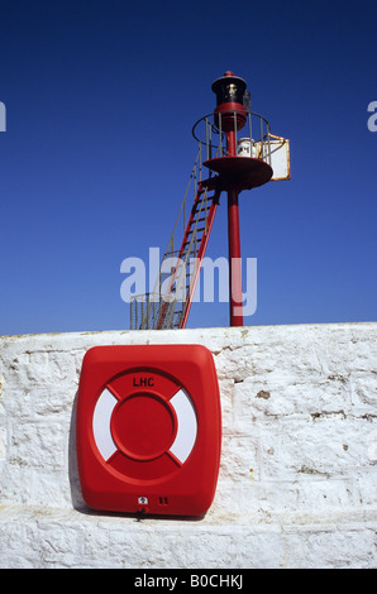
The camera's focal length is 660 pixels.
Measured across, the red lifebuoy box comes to sixty-nine centimetres.
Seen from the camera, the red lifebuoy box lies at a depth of three hundred fourteen centimetres.
